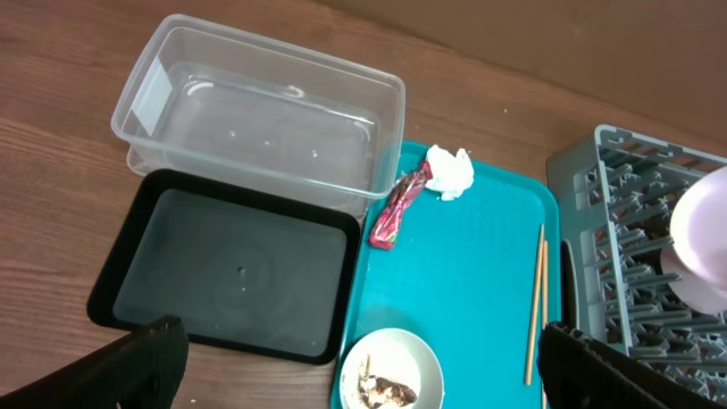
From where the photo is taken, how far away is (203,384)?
405 mm

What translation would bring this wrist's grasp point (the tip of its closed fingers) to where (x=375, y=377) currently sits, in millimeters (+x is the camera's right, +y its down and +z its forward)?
(14, 167, 333)

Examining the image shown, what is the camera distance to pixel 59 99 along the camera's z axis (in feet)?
1.58

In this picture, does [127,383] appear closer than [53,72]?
Yes

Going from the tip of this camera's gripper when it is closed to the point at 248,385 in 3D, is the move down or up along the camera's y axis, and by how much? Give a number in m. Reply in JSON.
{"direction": "down", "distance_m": 0.170}

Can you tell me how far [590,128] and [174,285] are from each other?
2.463 ft

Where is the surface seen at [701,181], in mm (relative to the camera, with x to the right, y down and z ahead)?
(463, -33, 501)

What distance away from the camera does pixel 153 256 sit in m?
0.44

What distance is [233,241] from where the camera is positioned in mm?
466

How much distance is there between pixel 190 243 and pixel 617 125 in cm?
79.4

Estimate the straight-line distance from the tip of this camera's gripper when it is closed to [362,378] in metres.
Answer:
0.37

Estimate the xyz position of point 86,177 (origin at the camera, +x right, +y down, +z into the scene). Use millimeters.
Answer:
(-344, -34, 454)

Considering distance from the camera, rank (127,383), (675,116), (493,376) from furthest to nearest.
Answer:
(675,116)
(493,376)
(127,383)

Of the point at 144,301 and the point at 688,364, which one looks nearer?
the point at 144,301

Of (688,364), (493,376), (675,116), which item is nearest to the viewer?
(493,376)

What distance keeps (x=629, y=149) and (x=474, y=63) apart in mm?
302

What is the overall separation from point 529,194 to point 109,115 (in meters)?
0.63

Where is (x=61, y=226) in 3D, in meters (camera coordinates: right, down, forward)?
(-0.354, 0.025, 0.428)

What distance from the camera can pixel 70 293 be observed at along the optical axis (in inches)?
15.98

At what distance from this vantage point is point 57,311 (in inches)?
15.63

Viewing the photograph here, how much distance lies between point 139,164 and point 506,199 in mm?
529

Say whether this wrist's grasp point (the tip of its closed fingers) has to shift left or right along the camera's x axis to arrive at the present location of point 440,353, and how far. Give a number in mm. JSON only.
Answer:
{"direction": "right", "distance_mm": 100}

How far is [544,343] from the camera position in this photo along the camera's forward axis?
9.4 centimetres

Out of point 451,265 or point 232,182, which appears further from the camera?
point 451,265

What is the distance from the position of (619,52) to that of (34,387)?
813mm

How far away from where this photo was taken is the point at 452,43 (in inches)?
26.76

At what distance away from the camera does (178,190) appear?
0.47 meters
